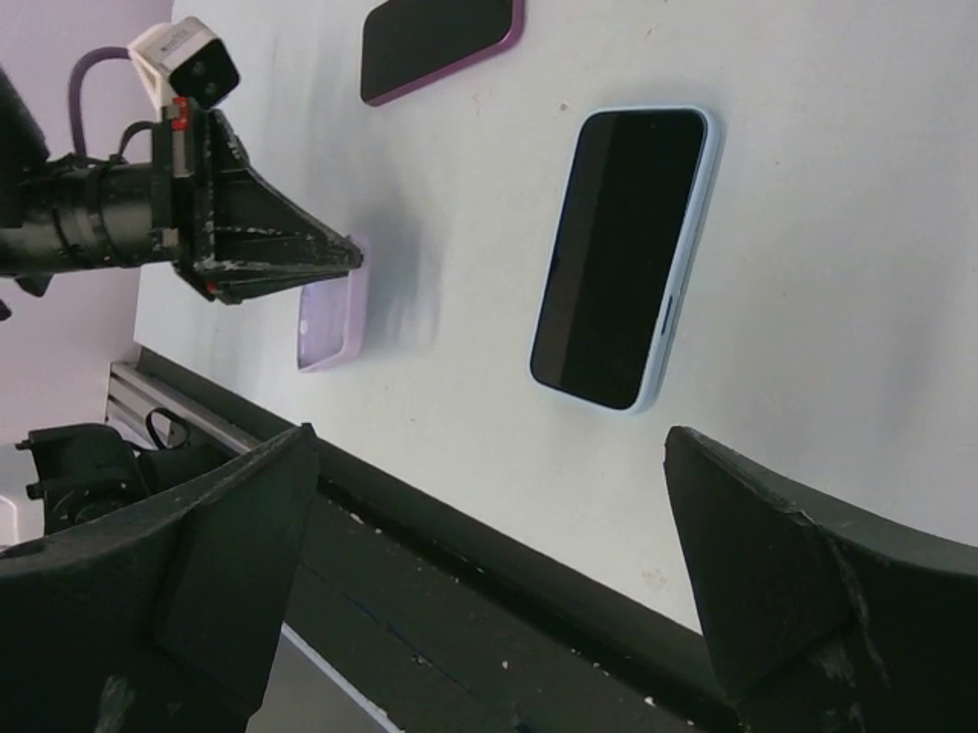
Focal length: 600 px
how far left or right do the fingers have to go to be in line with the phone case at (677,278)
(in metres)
right: 0.086 m
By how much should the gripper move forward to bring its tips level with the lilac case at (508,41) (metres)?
around 0.290 m
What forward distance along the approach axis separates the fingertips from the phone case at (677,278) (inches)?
around 5.0 in
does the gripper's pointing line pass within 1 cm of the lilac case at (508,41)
no
